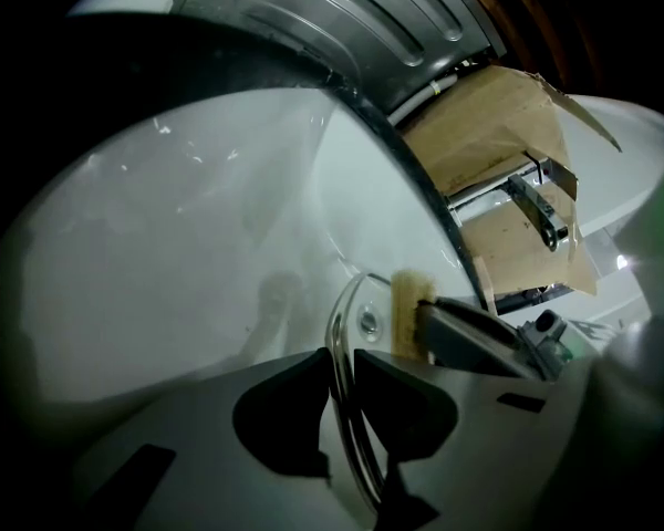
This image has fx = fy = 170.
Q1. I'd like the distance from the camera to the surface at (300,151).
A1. 13.6cm

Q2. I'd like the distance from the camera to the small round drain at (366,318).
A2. 24.6cm

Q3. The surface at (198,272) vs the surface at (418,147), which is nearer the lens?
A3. the surface at (198,272)

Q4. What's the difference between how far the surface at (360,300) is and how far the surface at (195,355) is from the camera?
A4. 14.6cm

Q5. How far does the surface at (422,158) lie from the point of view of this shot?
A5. 24.8cm

